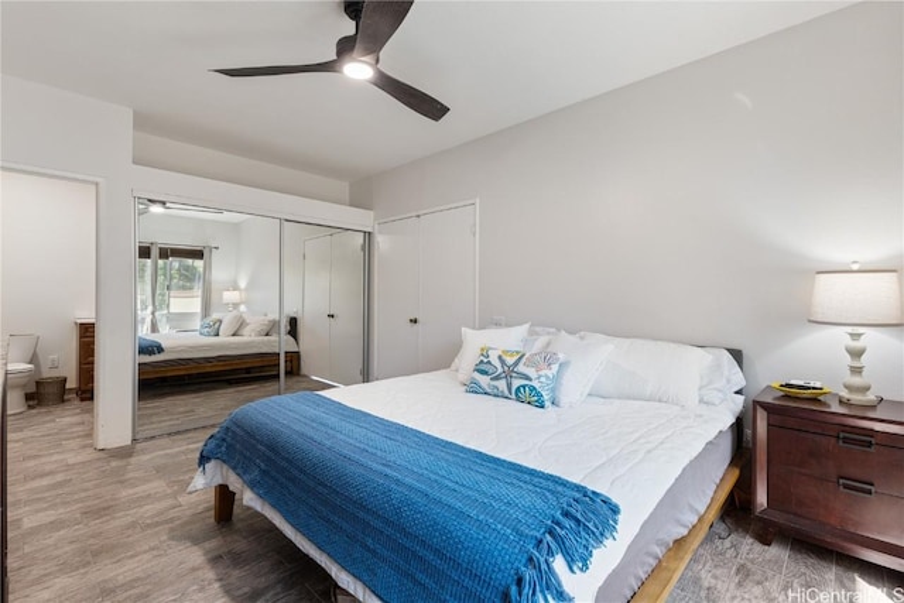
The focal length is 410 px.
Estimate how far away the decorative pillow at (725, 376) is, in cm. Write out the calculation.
Edge pixels: (718, 347), (718, 404)
True span ≈ 30.7 cm
Span in the image = 404 − 347 = 57 px
Depth = focal length × true span ÷ span in the image = 410 × 30.7 ÷ 57 = 220.8 cm
